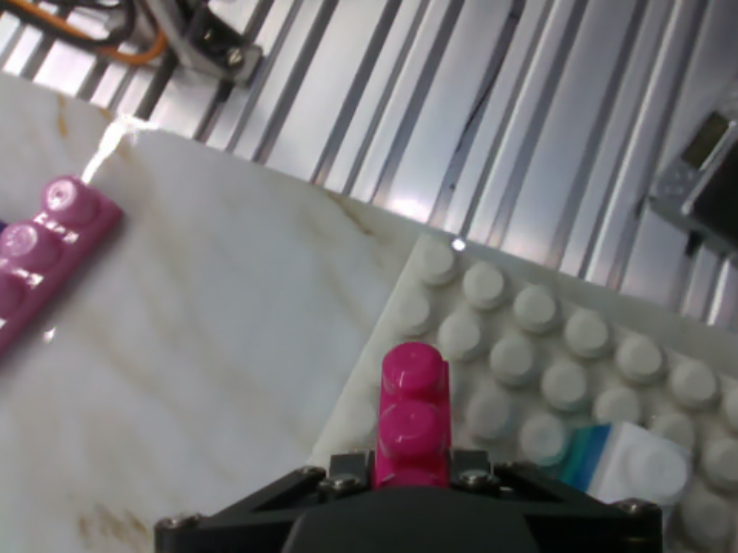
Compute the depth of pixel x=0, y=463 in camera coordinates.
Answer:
~410 millimeters
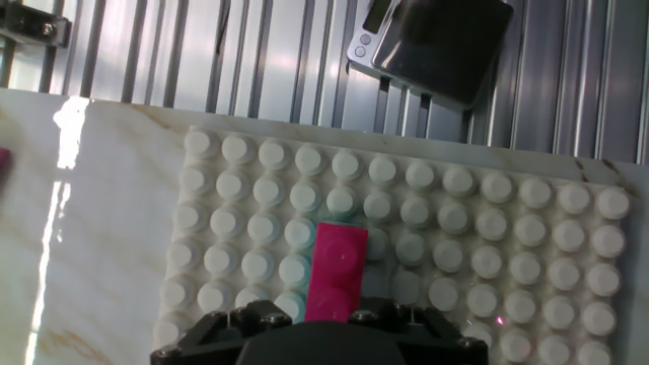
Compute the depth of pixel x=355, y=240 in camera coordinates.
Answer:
~257 millimeters
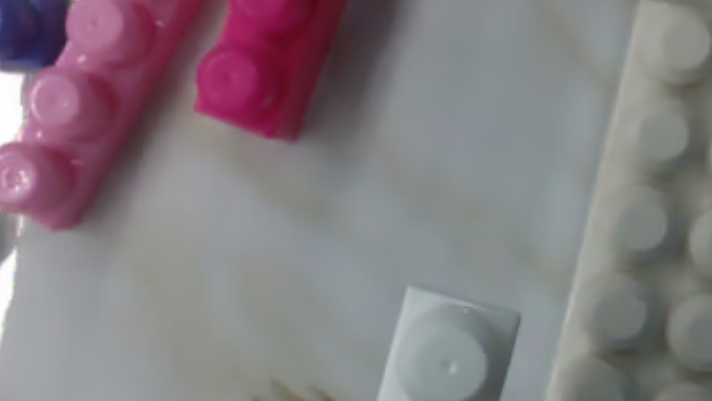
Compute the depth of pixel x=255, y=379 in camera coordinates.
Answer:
~407 millimeters
